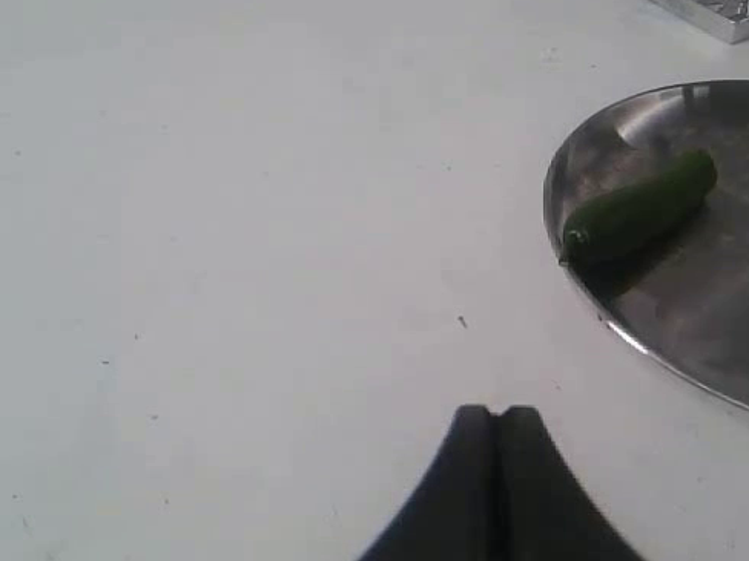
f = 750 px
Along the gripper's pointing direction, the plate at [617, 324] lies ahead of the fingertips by 19.0 cm.
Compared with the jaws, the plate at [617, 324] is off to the right.
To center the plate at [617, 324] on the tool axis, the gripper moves 5.4 cm to the right and 6.6 cm down.
